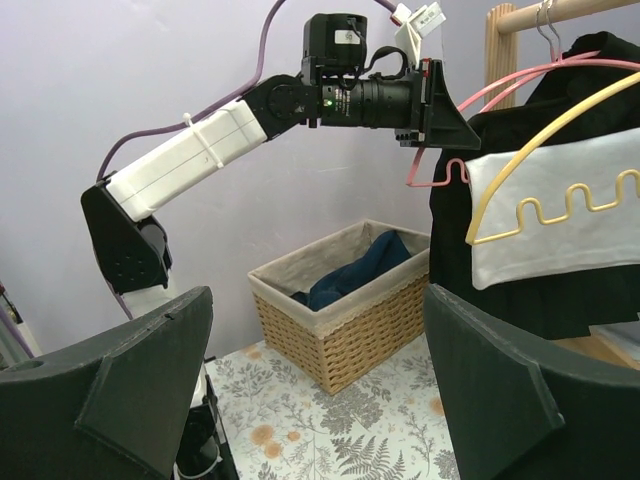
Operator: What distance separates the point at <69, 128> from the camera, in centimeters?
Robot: 68.8 cm
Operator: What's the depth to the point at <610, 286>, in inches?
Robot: 23.4 in
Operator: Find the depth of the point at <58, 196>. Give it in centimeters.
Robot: 71.0 cm
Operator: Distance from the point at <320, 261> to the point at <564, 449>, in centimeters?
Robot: 86.2 cm
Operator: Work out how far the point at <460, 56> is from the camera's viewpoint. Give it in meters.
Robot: 0.890 m
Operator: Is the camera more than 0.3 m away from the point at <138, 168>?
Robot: Yes
